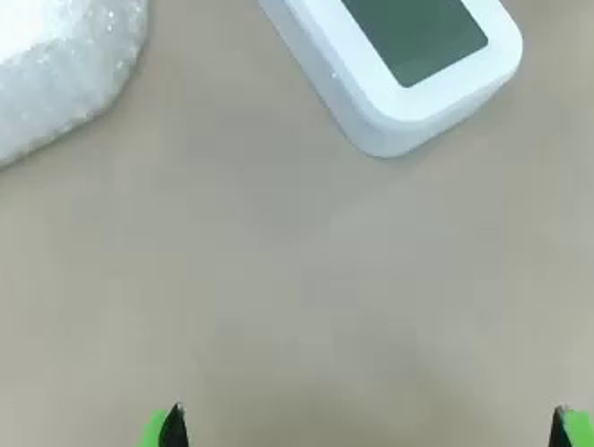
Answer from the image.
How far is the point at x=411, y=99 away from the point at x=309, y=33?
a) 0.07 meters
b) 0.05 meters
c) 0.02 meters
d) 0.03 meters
b) 0.05 meters
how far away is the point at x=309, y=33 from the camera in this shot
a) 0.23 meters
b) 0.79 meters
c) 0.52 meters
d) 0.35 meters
a) 0.23 meters
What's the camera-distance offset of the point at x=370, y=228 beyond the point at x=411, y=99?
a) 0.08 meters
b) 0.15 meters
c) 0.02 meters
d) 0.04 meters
d) 0.04 meters
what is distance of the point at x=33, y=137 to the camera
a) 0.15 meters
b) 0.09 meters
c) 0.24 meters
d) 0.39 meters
c) 0.24 meters
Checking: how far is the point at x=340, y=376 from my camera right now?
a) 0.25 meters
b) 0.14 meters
a) 0.25 meters
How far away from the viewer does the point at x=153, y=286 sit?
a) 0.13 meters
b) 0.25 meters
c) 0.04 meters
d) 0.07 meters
b) 0.25 meters
